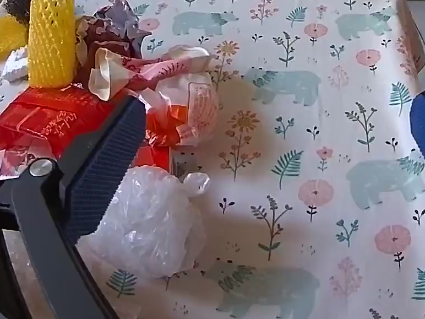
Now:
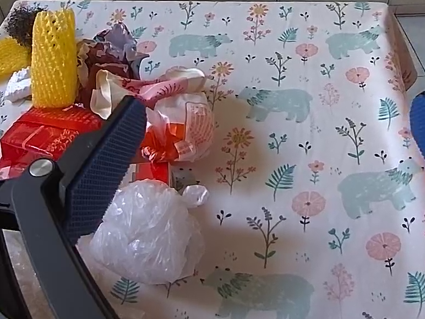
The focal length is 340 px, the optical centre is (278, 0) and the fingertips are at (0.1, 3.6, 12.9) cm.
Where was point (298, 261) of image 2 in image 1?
[303, 254]
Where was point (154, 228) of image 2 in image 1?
[152, 218]
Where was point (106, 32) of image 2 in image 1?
[107, 8]
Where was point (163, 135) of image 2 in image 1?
[164, 118]
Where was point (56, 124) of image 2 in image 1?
[53, 106]
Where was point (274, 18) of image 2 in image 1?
out of view
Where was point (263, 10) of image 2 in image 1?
out of view
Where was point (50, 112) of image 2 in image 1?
[46, 92]
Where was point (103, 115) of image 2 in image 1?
[101, 97]
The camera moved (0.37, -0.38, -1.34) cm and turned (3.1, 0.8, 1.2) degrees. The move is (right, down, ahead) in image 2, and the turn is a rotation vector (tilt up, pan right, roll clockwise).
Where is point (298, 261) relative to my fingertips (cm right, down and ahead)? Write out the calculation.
Same point in image 1: (303, 254)
Lens distortion: too large to triangulate
Depth by eye ≈ 16.4 cm
Right of the camera ≈ 1.2 cm
Down from the camera ≈ 16.1 cm
Offset = (right, down, depth) - fingertips = (1.2, 16.1, 16.4) - (0.1, 3.6, 12.9) = (1.1, 12.5, 3.5) cm
Would closing now pinch that exact spot? no
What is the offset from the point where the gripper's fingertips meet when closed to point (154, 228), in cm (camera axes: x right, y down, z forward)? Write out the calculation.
Same point in image 1: (152, 218)
Lens distortion: too large to triangulate
Depth by eye ≈ 13.5 cm
Right of the camera ≈ -6.3 cm
Down from the camera ≈ 11.5 cm
Offset = (right, down, depth) - fingertips = (-6.3, 11.5, 13.5) - (0.1, 3.6, 12.9) = (-6.4, 7.9, 0.6) cm
Would closing now pinch that exact spot? no
